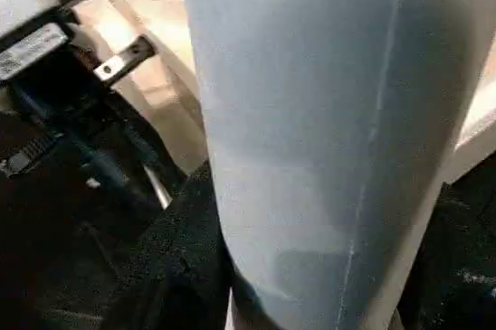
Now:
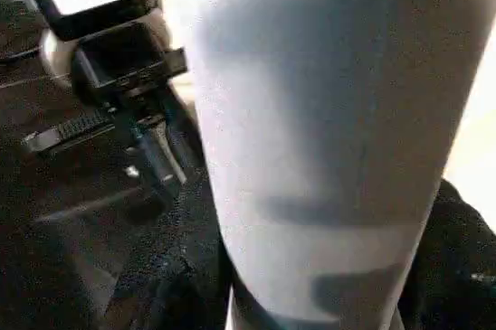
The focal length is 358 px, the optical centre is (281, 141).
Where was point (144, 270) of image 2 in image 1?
on the gripper
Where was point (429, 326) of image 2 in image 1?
on the gripper
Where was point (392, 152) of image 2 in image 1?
on the gripper
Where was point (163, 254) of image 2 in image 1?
on the gripper
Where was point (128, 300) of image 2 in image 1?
on the gripper
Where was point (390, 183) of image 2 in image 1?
on the gripper
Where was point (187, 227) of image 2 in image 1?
on the gripper
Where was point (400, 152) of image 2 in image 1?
on the gripper
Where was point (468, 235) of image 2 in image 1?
on the gripper
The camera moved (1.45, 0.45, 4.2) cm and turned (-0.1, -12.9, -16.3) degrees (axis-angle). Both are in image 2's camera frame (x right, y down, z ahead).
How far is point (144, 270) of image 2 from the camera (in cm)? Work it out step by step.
Match in image 1: it moves with the camera, so can't triangulate
Depth ~ 6.2 cm
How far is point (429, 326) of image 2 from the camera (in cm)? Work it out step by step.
Match in image 1: it moves with the camera, so can't triangulate
Depth ~ 6.6 cm
